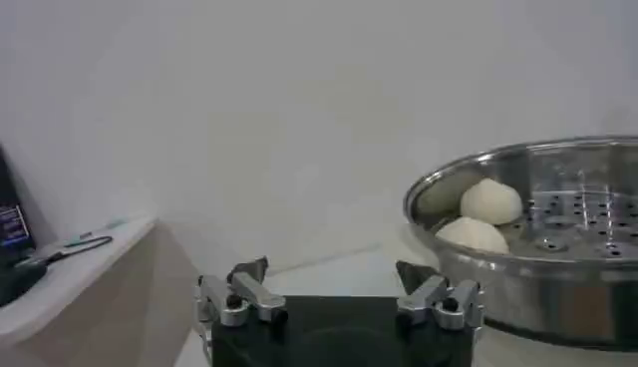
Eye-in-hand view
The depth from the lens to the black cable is 66 cm.
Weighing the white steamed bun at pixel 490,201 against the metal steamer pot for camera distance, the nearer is the metal steamer pot.
